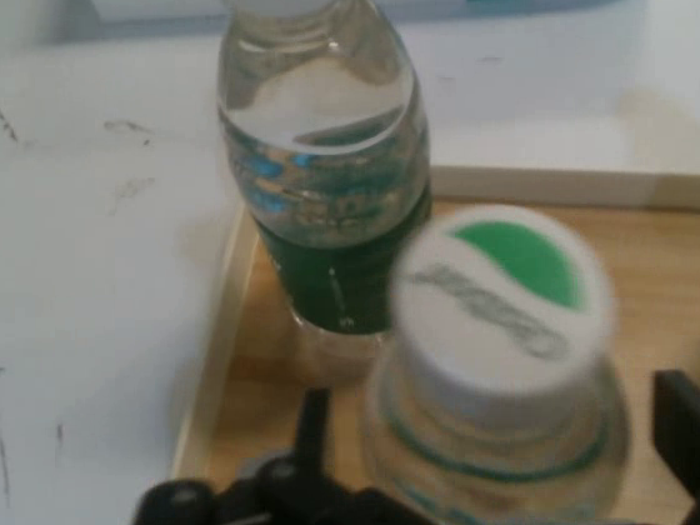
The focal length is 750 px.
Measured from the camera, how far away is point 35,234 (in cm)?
36.8

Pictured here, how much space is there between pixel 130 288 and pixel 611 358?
211 mm

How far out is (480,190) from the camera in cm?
34.2

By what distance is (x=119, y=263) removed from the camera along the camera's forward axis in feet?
1.163

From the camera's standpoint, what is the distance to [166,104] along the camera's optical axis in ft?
1.321

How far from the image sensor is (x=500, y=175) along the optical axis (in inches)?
13.14

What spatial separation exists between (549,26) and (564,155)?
0.085 m

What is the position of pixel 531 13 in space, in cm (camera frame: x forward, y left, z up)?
(40.8, -9.7, 13.3)

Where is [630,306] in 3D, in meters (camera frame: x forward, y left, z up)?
(0.314, -0.116, -0.018)

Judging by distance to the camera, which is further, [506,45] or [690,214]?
[506,45]

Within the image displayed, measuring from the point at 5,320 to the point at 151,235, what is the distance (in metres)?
0.074

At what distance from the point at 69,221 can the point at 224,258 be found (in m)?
0.082

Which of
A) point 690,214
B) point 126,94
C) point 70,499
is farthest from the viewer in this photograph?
point 126,94

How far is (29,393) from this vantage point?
0.326 meters

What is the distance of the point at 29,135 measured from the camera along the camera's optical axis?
0.401 meters

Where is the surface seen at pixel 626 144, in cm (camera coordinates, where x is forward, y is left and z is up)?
(35.8, -13.0, 5.6)

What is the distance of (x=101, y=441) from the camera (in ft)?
1.021

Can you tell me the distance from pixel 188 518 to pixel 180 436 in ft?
0.626

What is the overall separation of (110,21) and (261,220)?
10.52 inches

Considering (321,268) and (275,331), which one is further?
(275,331)

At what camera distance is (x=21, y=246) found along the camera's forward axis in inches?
14.37

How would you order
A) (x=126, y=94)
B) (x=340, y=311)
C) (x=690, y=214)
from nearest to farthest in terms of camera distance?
(x=340, y=311), (x=690, y=214), (x=126, y=94)

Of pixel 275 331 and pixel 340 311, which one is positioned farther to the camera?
pixel 275 331
